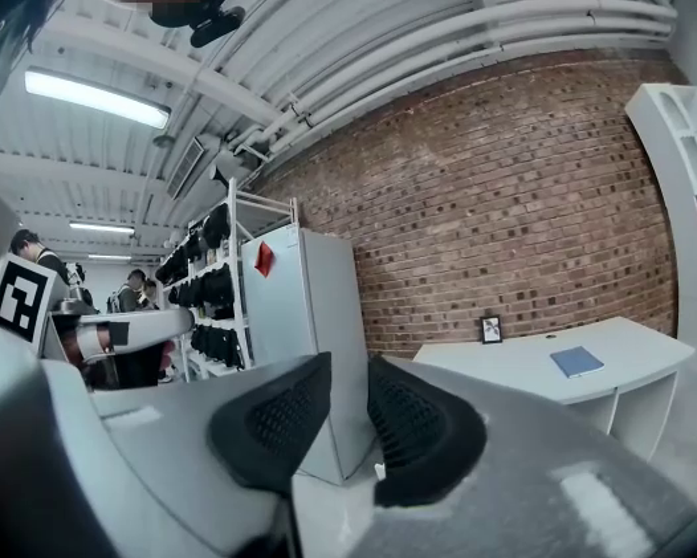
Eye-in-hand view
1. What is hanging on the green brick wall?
The brick wall is reddish-brown, and nothing appears to hang on it.
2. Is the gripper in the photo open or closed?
The gripper is open, with a gap between its two fingers.
3. Quick one: depth of point 384,247?
1.28 m
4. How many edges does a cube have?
12 edges
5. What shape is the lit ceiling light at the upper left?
A long rectangle
6. Distance of the grey fridge located at 312,322 from the lens?
0.90 m
7. does point 492,122 sit closer to the lens than point 217,125 does
Reply YES or NO.
YES
